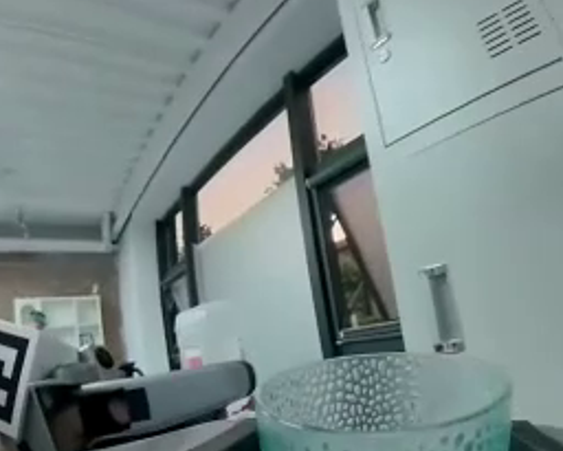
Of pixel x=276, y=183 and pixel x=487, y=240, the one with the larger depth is pixel x=276, y=183.
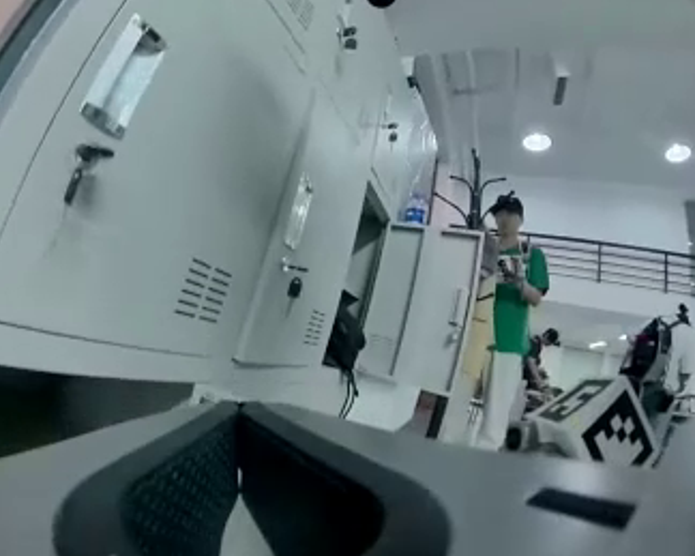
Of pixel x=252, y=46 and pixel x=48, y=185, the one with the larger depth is pixel x=252, y=46.
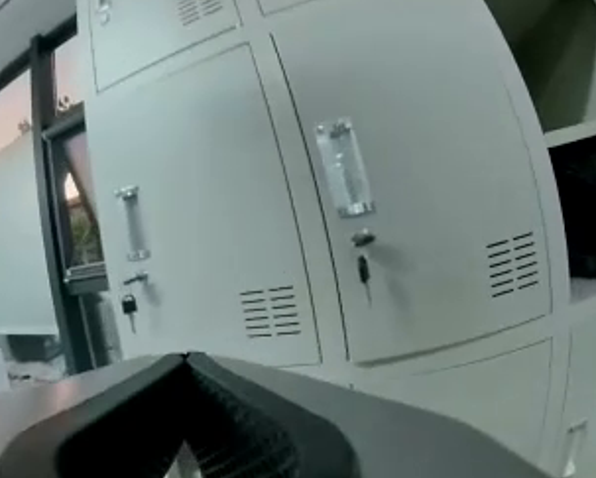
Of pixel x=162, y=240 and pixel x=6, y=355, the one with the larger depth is pixel x=6, y=355.
